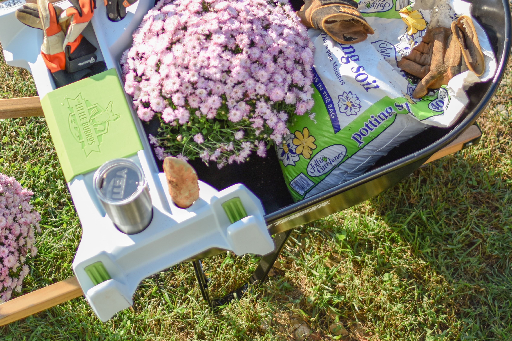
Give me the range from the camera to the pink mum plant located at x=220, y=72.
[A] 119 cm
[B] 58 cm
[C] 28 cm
A
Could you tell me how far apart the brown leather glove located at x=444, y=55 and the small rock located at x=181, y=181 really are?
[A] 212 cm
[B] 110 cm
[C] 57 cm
C
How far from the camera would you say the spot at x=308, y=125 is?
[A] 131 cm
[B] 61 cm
A
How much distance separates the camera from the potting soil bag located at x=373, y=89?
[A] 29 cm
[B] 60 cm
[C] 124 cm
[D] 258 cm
C
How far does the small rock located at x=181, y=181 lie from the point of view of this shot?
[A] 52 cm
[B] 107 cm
B
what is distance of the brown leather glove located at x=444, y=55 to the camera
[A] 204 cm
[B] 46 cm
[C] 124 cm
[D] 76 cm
C
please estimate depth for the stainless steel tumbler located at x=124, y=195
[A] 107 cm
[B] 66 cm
A
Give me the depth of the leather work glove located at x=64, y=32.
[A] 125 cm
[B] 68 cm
A
